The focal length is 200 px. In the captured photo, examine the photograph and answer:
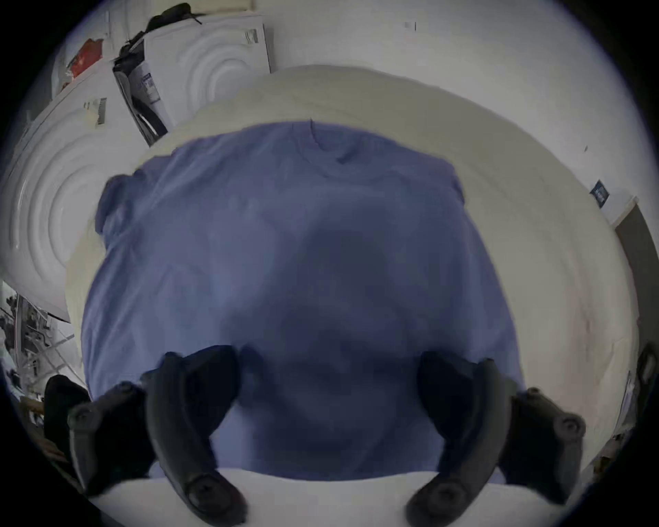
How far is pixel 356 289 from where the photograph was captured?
0.389 ft

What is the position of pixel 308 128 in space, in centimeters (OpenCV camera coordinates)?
(-2.5, -15.3, 18.5)

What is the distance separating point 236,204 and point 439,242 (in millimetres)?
162

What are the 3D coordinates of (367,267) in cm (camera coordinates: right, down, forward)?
(2.4, 0.2, 12.2)

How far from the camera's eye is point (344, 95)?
279 mm

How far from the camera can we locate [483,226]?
0.429ft

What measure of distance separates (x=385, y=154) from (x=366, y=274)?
12.6 cm

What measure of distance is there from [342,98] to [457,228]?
0.314 meters

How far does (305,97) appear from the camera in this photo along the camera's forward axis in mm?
274

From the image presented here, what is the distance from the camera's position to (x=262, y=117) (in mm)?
232

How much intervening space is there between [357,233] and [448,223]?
7.3 centimetres

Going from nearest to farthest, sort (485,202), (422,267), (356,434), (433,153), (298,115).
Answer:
(356,434)
(422,267)
(485,202)
(433,153)
(298,115)

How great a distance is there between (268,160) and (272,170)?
18mm

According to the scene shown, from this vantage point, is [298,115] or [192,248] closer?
[192,248]

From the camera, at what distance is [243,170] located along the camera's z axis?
0.162m

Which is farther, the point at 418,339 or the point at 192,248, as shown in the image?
the point at 192,248

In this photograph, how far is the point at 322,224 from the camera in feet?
0.432

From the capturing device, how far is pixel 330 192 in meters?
0.142

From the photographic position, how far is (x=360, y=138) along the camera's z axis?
17.4 centimetres

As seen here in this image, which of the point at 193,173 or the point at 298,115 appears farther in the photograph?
the point at 298,115

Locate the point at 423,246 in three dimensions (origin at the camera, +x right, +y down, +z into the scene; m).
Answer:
(0.065, -0.012, 0.125)

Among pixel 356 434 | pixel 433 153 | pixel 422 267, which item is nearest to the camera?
pixel 356 434

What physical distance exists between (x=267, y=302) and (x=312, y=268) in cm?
3.6
